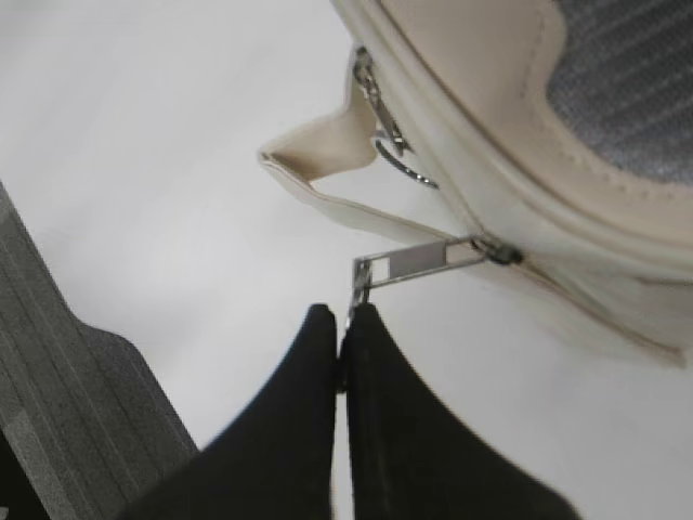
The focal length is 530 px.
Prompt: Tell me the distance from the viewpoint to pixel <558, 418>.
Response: 8.0 inches

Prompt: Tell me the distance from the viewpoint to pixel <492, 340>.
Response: 8.7 inches

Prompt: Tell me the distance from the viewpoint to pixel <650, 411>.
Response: 7.5 inches

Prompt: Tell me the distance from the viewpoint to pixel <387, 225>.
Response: 9.6 inches

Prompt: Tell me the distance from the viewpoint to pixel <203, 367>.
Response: 10.6 inches

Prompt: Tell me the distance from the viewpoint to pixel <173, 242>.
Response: 11.7 inches

